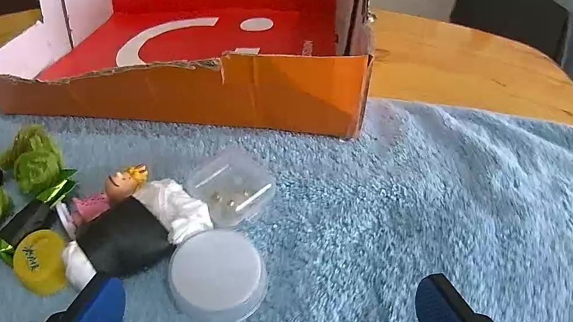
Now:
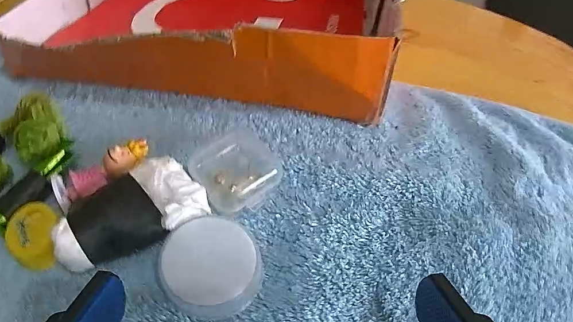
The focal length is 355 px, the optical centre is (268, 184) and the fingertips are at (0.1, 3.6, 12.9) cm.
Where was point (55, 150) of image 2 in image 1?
[56, 180]
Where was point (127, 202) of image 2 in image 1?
[131, 223]
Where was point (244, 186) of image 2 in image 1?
[240, 201]
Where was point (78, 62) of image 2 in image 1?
[71, 96]
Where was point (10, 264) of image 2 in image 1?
[18, 290]
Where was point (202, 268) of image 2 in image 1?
[210, 278]
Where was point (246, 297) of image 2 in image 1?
[253, 302]
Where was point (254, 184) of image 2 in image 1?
[250, 199]
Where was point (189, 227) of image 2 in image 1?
[194, 241]
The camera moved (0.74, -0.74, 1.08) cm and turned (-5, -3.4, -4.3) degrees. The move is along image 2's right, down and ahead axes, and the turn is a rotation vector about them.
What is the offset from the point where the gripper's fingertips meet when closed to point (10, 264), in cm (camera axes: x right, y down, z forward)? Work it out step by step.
In image 1: (18, 290)
Lens distortion: too large to triangulate
Depth by eye: about 11.8 cm
Right of the camera: about -10.9 cm
Down from the camera: about 3.4 cm
From the fingertips = (right, down, depth) - fingertips = (-10.9, 3.4, 11.8) - (0.1, 3.6, 12.9) = (-11.0, -0.2, -1.1) cm
Between the fingers? no
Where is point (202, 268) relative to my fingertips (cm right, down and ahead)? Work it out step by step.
In image 1: (210, 278)
Lens distortion: small
Without the rotation = (210, 278) rotated by (5, 3.4, 4.3) degrees = (227, 241)
Parallax in y = 241 - 268 = -27 px
Pixels from centre = 241 - 184 = 57 px
Depth = (focal length * move down - pixels from centre * move ahead) / parallax = (355 * (-0.74) - 57 * 1.08) / (-27) = (-262.7 - 61.56) / (-27) = -324.26 / (-27) = 12.0 cm
Right of the camera: about -2.3 cm
Down from the camera: about 3.0 cm
From the fingertips = (right, down, depth) - fingertips = (-2.3, 3.0, 12.0) - (0.1, 3.6, 12.9) = (-2.4, -0.6, -0.9) cm
Between the fingers? maybe
